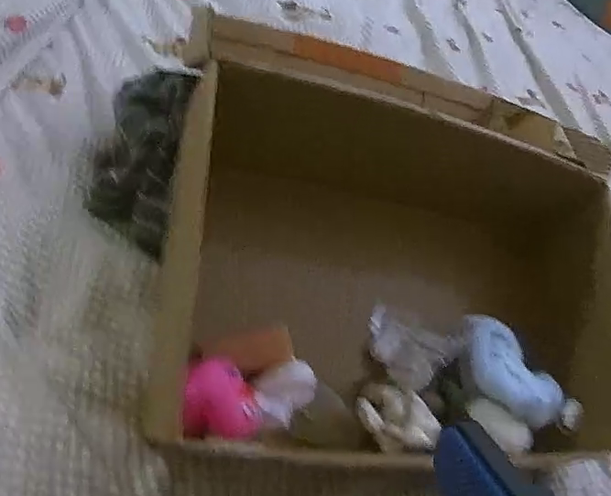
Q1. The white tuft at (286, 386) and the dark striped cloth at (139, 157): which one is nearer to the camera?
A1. white tuft

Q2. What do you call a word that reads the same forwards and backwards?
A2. A palindrome.

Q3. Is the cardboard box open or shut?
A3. Open.

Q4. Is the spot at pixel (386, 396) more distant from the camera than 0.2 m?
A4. Yes.

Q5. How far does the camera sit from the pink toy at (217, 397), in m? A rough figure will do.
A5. 0.27

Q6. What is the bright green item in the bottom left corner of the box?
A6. It's bright pink, not green.

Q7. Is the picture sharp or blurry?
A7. Rather blurry.

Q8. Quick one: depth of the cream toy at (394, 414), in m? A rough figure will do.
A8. 0.32

